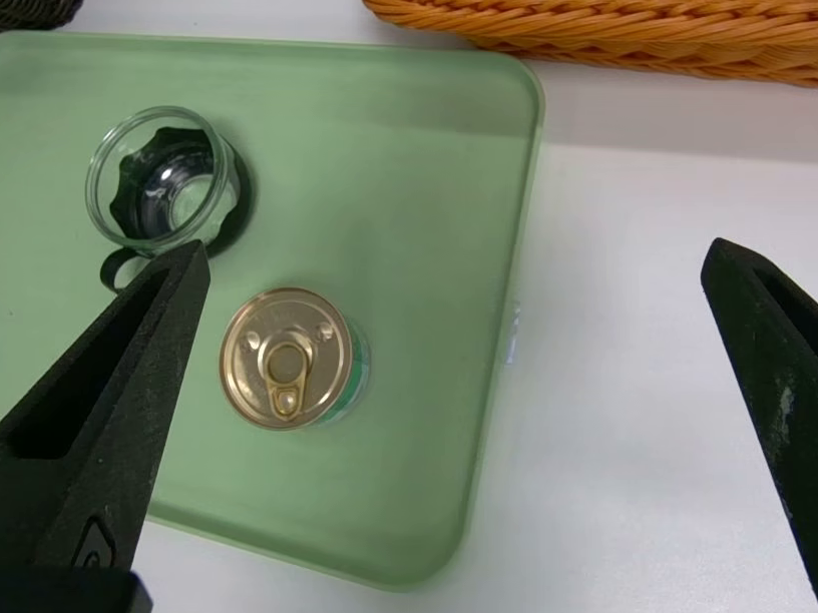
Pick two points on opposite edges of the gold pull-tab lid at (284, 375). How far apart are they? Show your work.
Actual size ≈ 3.5 cm
Opposite edges: (278, 416), (291, 340)
Size in pixels = √((291 - 278)² + (416 - 340)²) = 77 px
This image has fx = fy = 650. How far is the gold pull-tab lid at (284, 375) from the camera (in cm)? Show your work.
Distance from the camera = focal length × actual size / size in pixels = 650 × 3.5 / 77 = 29.5 cm
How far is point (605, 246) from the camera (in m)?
0.32
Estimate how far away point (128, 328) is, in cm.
9.5
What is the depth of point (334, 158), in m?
0.36
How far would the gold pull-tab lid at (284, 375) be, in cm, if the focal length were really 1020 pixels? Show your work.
Distance from the camera = focal length × actual size / size in pixels = 1020 × 3.5 / 77 = 46.4 cm
